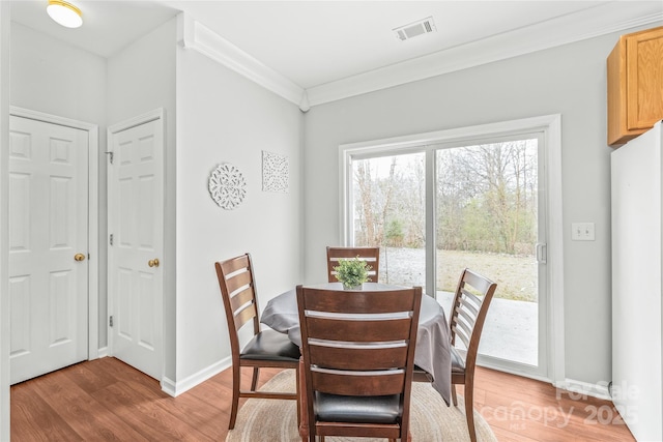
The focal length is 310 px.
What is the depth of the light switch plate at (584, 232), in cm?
221.1
